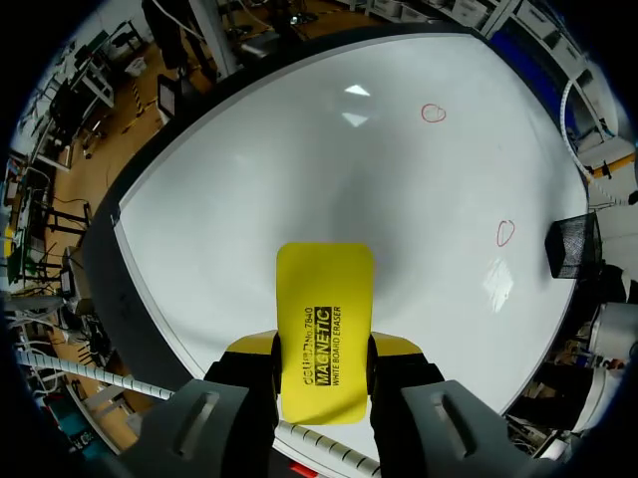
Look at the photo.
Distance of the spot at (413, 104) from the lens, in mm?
185 millimeters
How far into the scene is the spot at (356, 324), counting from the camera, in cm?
9.1 centimeters
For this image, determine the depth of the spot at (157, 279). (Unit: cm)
15.7 centimeters
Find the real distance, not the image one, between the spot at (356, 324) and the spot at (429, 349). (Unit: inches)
5.0 inches
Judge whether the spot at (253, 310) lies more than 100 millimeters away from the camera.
Yes
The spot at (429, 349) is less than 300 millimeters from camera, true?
Yes
